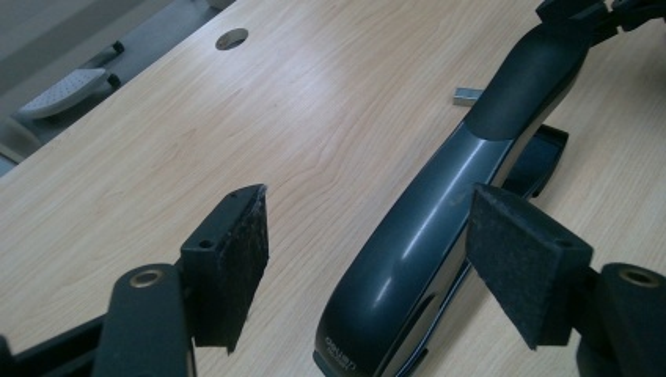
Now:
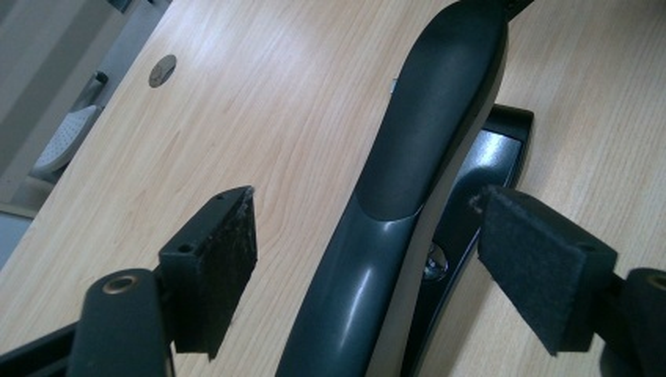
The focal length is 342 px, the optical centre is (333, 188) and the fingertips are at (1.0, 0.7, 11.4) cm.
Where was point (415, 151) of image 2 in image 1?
[518, 98]
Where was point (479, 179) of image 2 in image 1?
[521, 174]
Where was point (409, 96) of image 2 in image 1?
[512, 68]
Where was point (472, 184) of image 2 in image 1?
[514, 174]
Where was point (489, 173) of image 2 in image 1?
[529, 171]
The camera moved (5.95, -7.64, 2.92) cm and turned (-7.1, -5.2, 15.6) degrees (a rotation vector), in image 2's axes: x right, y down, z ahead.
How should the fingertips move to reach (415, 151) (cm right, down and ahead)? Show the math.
Match in image 1: (518, 98)
Lens distortion: small
With the camera's turn undone = (518, 98) rotated by (7.1, 5.2, -15.6) degrees = (530, -12)
Shift in y = -12 - 151 = -163 px
Pixels from centre = -12 - 188 = -200 px
Depth = (focal length * move down - pixels from centre * move ahead) / shift = (342 * (-7.64) - (-200) * 2.92) / (-163) = (-2612.88 - (-584)) / (-163) = -2028.88 / (-163) = 12.4 cm
Right of the camera = (x - centre x) * depth / focal length = (415 - 333) * 12.4 / 342 = 3.0 cm
Down from the camera = (y - centre y) * depth / focal length = (151 - 188) * 12.4 / 342 = -1.3 cm
Offset = (right, down, depth) - fingertips = (3.0, -1.3, 12.4) - (1.0, 0.7, 11.4) = (2.0, -2.0, 1.0) cm
Between the fingers? no
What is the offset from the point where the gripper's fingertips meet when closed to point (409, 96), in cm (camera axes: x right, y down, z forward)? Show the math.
Match in image 1: (512, 68)
Lens distortion: small
With the camera's turn undone = (512, 68) rotated by (7.1, 5.2, -15.6) degrees = (516, -44)
Shift in y = -44 - 96 = -140 px
Pixels from centre = -44 - 188 = -232 px
Depth = (focal length * move down - pixels from centre * move ahead) / shift = (342 * (-7.64) - (-232) * 2.92) / (-140) = (-2612.88 - (-677.44)) / (-140) = -1935.44 / (-140) = 13.8 cm
Right of the camera = (x - centre x) * depth / focal length = (409 - 333) * 13.8 / 342 = 3.1 cm
Down from the camera = (y - centre y) * depth / focal length = (96 - 188) * 13.8 / 342 = -3.7 cm
Offset = (right, down, depth) - fingertips = (3.1, -3.7, 13.8) - (1.0, 0.7, 11.4) = (2.1, -4.4, 2.4) cm
Between the fingers? no
